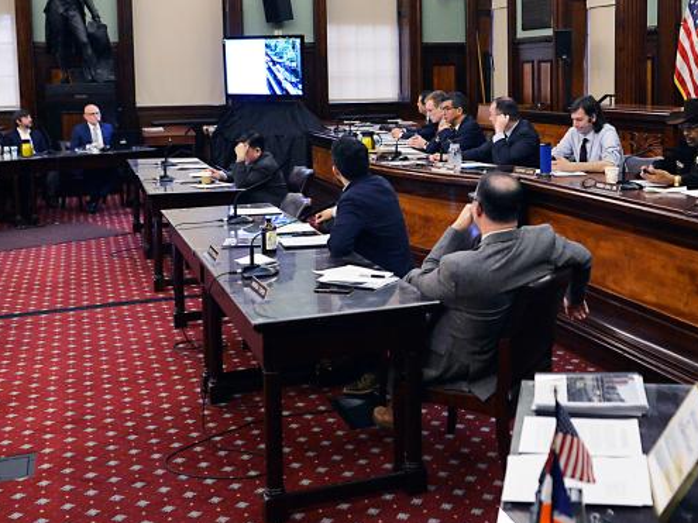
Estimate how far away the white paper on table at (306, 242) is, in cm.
436.7
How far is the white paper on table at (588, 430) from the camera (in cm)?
193.5
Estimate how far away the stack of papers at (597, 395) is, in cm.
216.4
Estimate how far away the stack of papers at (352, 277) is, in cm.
362.4
